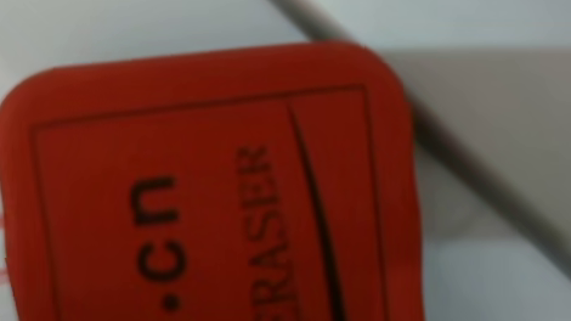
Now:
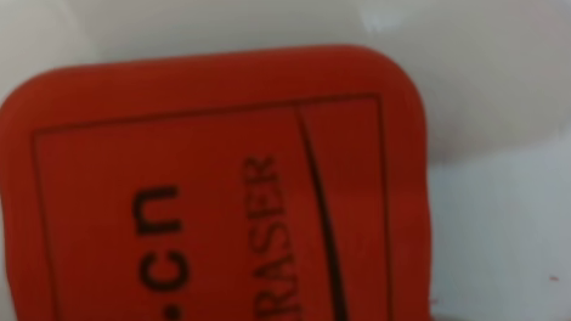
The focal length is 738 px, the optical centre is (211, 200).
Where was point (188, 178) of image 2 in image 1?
moved
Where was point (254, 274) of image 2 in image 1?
moved
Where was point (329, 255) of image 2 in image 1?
moved
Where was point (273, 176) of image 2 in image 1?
moved
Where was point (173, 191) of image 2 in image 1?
moved
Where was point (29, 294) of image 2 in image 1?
moved
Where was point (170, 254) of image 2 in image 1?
moved
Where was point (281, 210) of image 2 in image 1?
moved
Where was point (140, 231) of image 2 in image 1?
moved
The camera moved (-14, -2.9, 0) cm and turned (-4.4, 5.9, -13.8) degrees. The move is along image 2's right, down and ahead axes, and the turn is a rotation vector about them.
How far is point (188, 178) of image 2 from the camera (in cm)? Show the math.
Match in image 1: it moved, so can't triangulate
Depth by eye ≈ 9.2 cm
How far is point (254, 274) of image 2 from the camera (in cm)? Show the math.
Match in image 1: it moved, so can't triangulate
Depth by eye ≈ 9.4 cm
